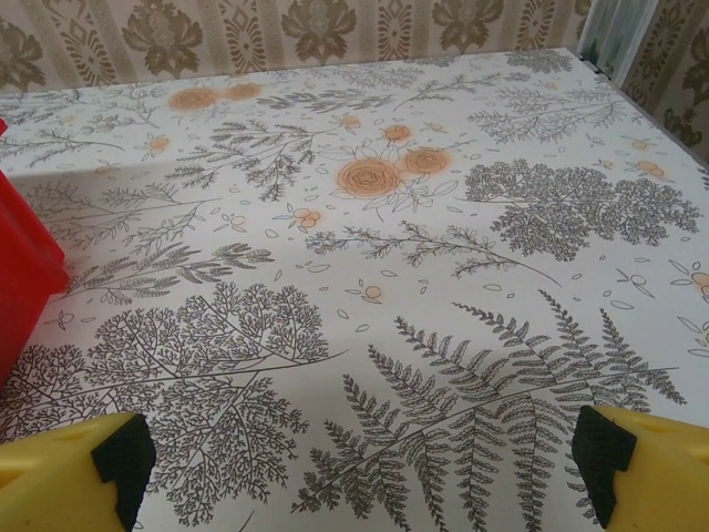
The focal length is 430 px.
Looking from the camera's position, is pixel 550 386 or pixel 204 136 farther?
pixel 204 136

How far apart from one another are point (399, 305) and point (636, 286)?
0.12 meters

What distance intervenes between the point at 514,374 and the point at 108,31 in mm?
429

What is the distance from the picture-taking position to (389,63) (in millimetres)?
386

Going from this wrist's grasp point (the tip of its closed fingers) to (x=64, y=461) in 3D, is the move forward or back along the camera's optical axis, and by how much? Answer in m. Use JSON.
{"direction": "back", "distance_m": 0.025}

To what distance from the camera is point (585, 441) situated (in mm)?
90

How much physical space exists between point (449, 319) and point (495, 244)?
0.06 meters

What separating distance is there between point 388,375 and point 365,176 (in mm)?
139

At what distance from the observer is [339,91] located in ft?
1.16

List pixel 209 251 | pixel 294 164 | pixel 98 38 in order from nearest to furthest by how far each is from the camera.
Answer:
1. pixel 209 251
2. pixel 294 164
3. pixel 98 38

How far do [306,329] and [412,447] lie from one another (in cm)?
7.0

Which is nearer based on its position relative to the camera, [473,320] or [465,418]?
[465,418]

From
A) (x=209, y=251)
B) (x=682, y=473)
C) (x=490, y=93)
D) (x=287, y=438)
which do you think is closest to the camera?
(x=682, y=473)

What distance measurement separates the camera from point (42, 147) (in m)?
0.31

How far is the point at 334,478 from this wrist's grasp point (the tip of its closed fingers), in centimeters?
7.6

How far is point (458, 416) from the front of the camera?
0.17m

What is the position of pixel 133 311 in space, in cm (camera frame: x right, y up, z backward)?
(-10.9, -2.2, -20.9)

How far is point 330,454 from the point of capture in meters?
0.16

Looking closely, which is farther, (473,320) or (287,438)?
(473,320)

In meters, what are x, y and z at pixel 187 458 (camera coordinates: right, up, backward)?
(-0.064, -0.073, -0.162)

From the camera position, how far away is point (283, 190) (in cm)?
26.9

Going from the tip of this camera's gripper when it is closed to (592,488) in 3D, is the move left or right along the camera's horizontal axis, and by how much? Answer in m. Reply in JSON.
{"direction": "right", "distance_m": 0.047}

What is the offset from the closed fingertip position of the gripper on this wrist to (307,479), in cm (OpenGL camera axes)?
(-1.9, -4.2, -6.3)

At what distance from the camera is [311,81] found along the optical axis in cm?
36.8

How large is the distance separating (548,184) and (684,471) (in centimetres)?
22.9

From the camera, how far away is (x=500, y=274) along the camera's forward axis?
21.9 centimetres

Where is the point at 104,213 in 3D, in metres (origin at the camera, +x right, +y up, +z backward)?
(-0.153, 0.032, -0.259)
